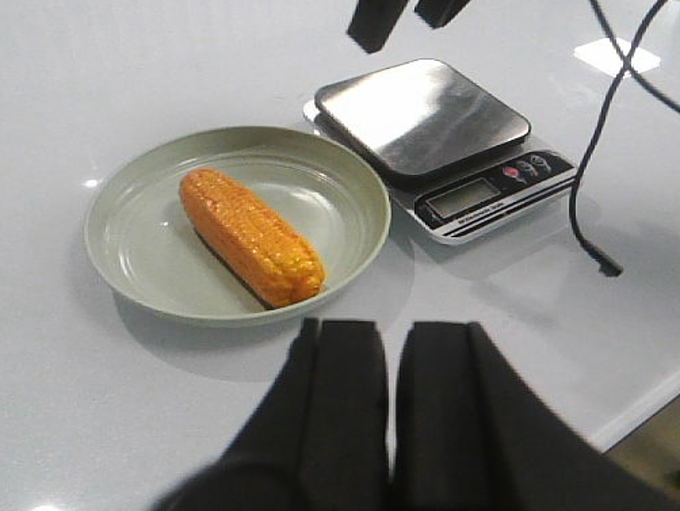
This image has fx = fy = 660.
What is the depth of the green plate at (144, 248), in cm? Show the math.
Real size ≈ 19.1 cm
Edges: (86, 240), (390, 212)
Size in pixels = √((390 - 86)² + (240 - 212)²) = 305 px
Distance = focal length × real size / size in pixels = 660 × 19.1 / 305 = 41.3 cm
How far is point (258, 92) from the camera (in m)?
0.62
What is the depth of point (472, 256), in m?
0.47
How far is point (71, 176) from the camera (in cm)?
50.6
